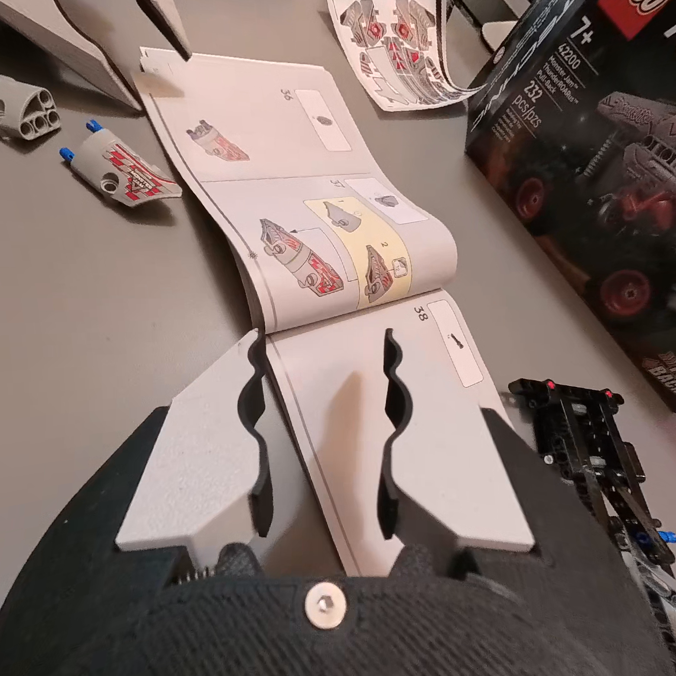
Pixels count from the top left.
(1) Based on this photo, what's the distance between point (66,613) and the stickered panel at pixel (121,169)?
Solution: 17.4 centimeters
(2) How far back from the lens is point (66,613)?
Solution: 4.7 centimeters
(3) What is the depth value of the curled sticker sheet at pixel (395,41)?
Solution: 32.0 centimeters
